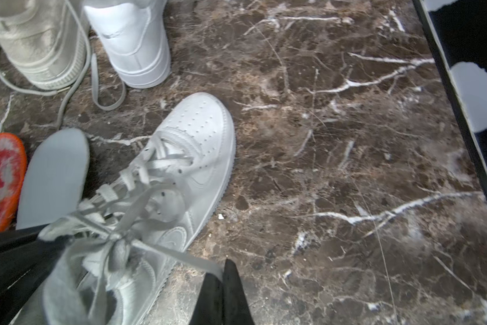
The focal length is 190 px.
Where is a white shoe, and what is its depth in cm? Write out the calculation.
Position in the image: (29, 18)
Opposite edges: (2, 48), (67, 7)
Span in pixels = √((67 − 2)² + (48 − 7)²) = 77 px
Real span ≈ 9.3 cm
Distance = focal length × real span / span in pixels = 190 × 9.3 / 77 = 22.9 cm
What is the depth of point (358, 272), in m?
0.22
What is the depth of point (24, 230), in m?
0.13
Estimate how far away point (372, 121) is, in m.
0.26
